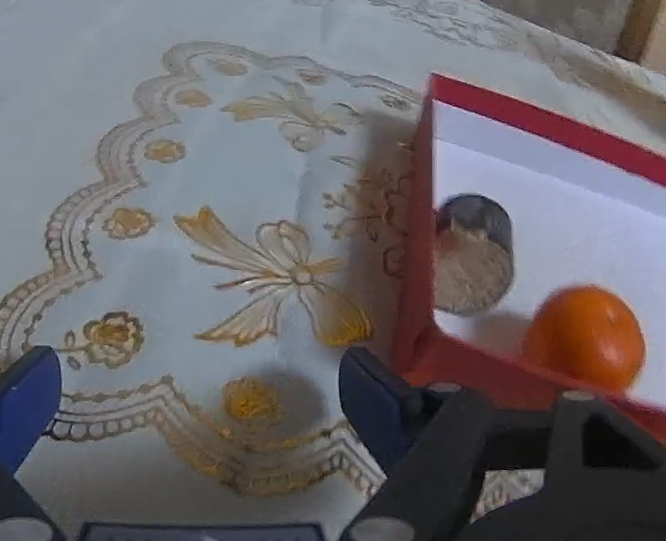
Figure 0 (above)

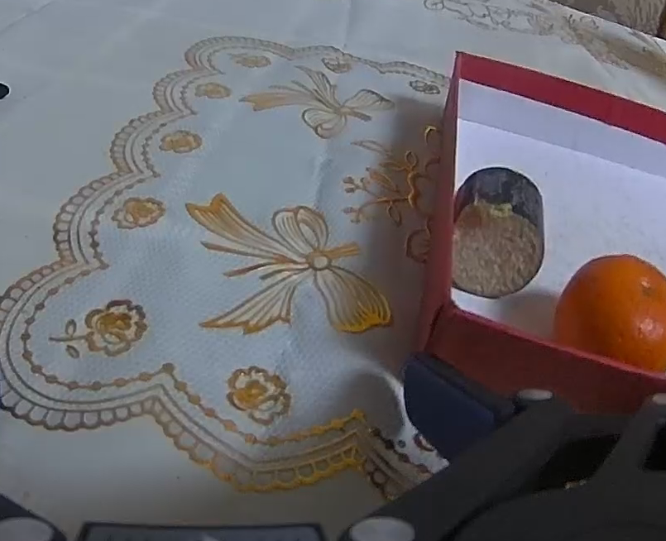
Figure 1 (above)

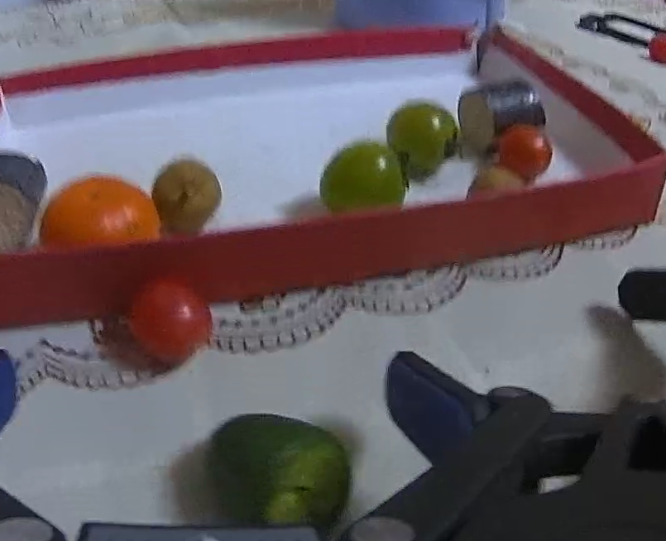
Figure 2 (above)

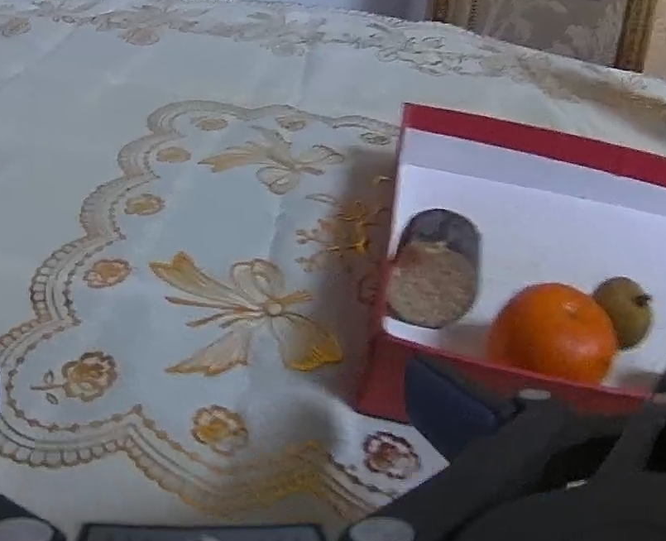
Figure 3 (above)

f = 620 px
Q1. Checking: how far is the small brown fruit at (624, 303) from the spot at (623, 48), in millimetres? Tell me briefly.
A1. Close to 884 millimeters.

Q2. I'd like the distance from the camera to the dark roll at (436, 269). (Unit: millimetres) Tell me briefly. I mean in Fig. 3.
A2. 212 millimeters, roughly.

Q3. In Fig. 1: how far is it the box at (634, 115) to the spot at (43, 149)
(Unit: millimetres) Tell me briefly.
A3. 289 millimeters

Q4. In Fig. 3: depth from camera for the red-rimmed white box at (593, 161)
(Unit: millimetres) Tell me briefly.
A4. Depth: 322 millimeters.

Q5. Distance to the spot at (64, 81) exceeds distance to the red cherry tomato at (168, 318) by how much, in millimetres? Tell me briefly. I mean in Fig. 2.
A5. 139 millimeters.

